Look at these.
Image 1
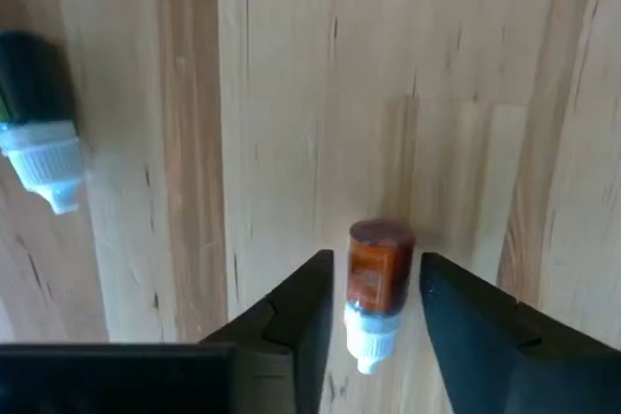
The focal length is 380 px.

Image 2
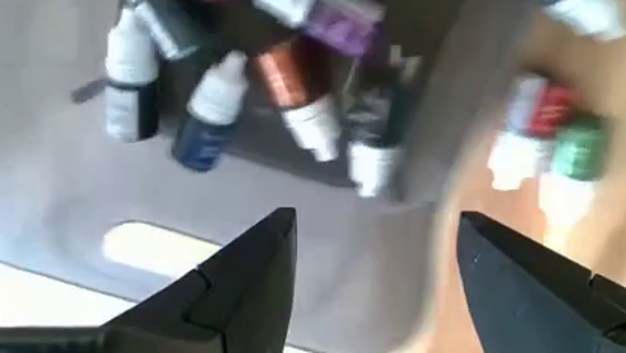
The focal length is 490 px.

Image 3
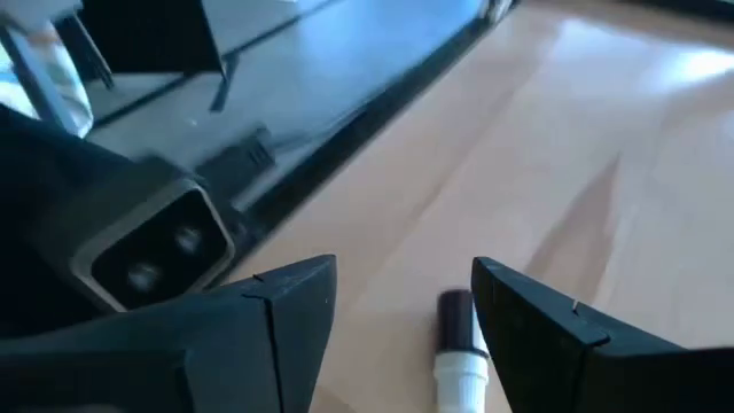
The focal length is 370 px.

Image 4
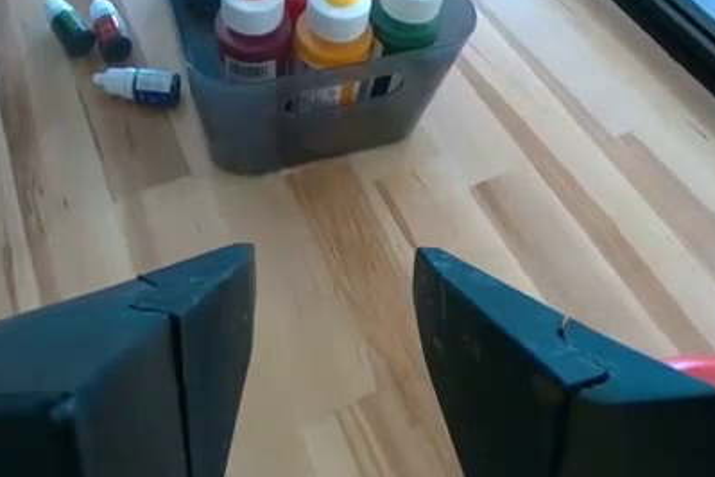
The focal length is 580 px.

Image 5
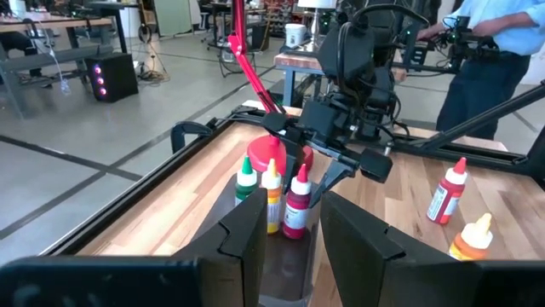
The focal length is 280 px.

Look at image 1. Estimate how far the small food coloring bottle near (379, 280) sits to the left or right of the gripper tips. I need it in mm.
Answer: left: 2 mm
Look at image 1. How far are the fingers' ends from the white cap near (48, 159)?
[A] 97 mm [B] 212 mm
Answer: A
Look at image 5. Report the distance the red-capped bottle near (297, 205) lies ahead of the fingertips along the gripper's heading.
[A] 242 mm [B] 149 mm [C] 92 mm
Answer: A
